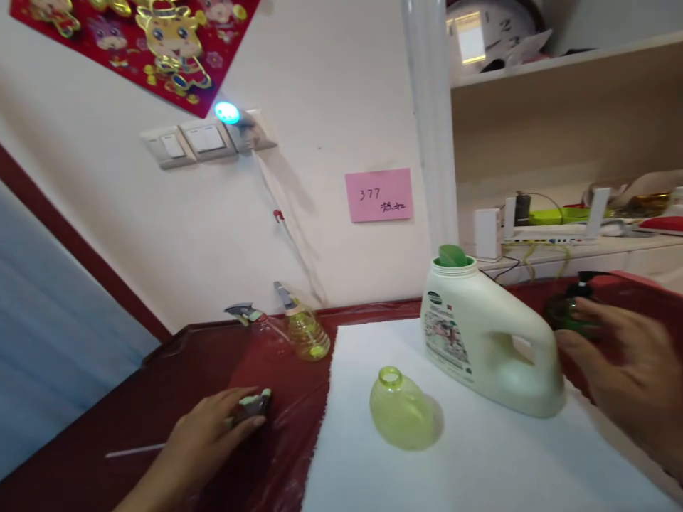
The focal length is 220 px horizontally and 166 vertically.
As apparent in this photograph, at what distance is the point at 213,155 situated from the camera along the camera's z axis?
475 mm

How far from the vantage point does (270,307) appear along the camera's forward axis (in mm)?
646

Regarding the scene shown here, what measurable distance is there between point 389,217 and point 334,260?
0.195 meters

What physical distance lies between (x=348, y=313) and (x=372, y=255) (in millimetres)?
221

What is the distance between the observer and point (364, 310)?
1.987 ft

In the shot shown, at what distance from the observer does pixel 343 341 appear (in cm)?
50.5

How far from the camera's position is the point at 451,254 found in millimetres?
293

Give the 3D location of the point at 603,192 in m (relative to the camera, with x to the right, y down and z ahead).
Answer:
(0.620, -0.199, 0.502)

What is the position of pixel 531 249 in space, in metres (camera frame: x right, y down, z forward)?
(0.524, -0.023, 0.595)

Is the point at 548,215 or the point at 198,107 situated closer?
the point at 198,107

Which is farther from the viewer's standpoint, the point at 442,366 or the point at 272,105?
the point at 272,105

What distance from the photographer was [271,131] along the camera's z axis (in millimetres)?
445

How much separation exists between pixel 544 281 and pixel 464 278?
1.578ft

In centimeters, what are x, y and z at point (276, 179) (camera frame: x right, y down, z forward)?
(-14.0, -21.9, 49.1)

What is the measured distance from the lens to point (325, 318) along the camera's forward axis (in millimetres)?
611

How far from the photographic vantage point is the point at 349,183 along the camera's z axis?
1.584ft

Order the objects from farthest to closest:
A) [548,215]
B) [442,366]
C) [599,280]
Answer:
[548,215] > [599,280] > [442,366]

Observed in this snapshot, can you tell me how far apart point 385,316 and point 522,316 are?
0.349 metres

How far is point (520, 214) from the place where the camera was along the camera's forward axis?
0.765 metres

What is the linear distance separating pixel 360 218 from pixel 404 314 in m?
0.329

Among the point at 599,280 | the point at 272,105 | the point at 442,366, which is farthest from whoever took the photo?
the point at 599,280

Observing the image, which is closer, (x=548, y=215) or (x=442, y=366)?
(x=442, y=366)

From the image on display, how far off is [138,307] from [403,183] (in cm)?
86.2
